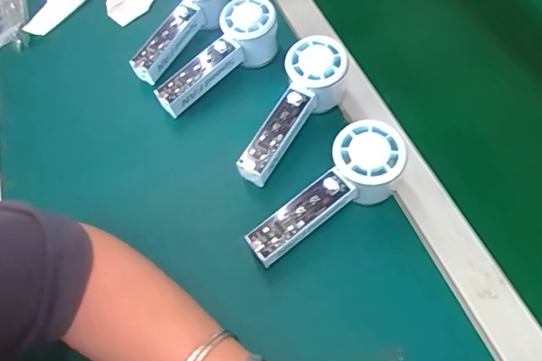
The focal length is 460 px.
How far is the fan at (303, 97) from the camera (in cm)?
45.3
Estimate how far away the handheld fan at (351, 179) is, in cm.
40.0
